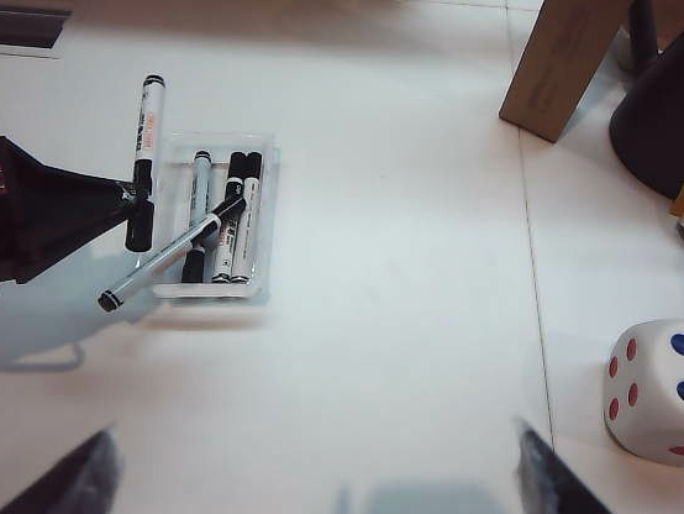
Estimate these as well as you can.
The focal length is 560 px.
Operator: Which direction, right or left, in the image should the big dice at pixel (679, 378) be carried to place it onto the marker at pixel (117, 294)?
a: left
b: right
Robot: a
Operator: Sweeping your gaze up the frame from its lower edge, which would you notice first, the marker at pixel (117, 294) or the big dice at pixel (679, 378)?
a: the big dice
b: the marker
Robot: a
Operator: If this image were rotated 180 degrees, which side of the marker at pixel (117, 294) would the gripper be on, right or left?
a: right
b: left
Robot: b
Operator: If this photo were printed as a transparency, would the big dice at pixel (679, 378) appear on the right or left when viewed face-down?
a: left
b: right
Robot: a
